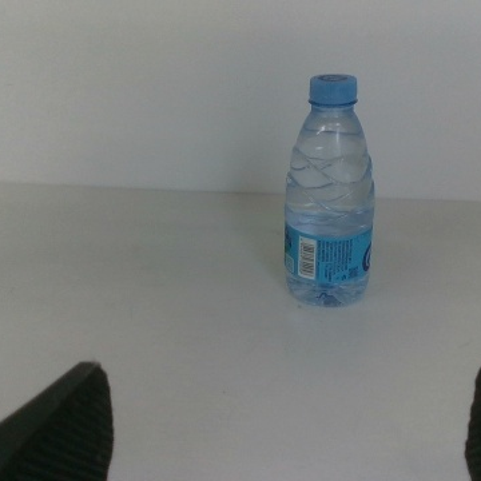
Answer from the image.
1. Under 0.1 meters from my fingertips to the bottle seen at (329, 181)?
No
